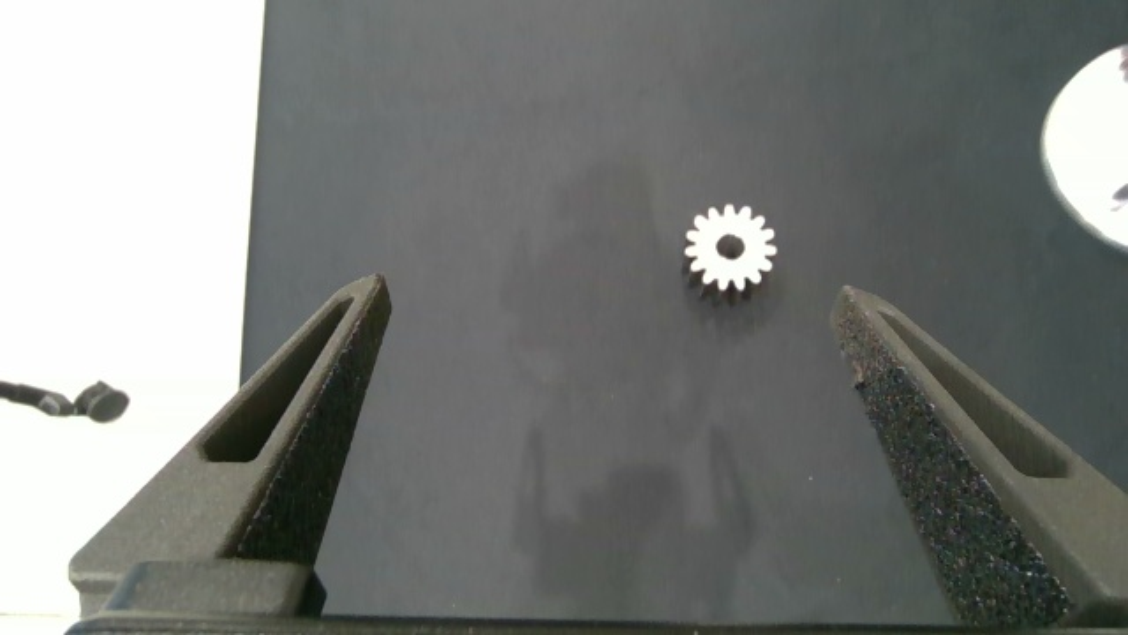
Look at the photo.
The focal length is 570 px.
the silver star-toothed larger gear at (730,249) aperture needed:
49 mm
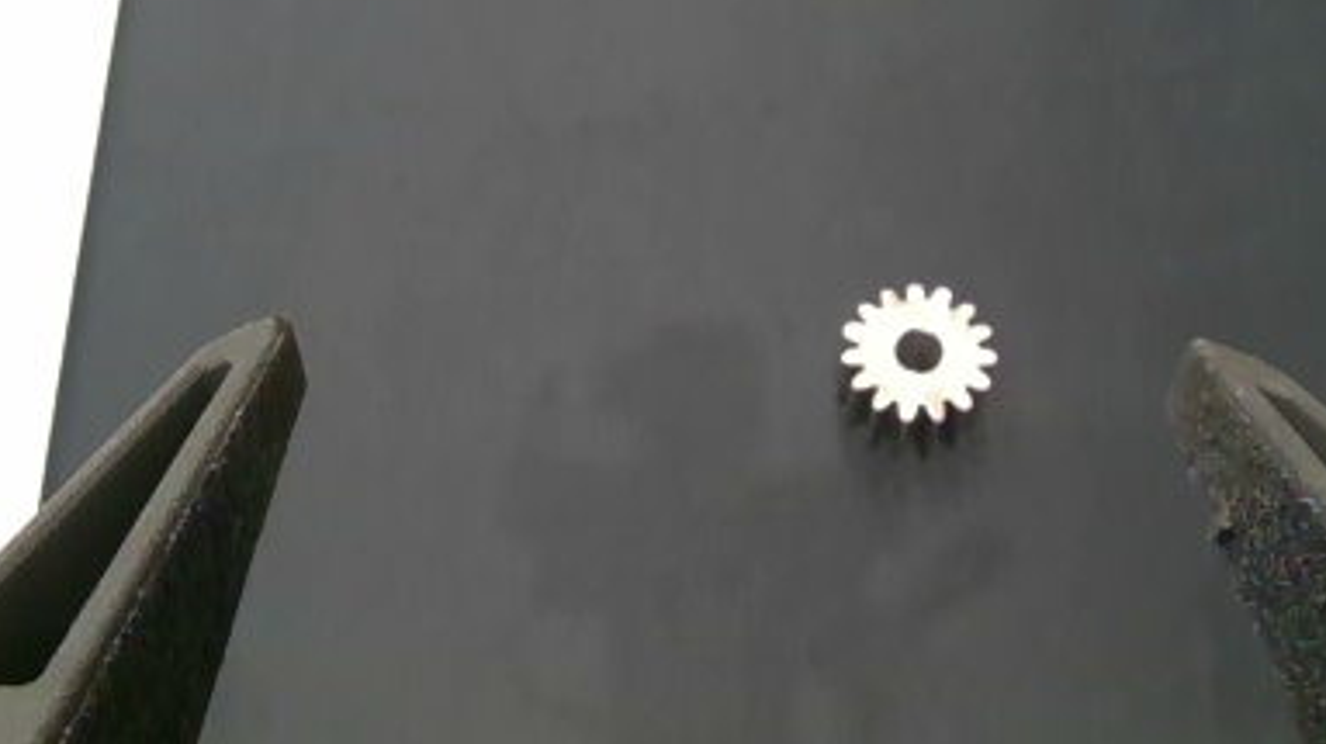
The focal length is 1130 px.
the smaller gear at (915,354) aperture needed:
50 mm
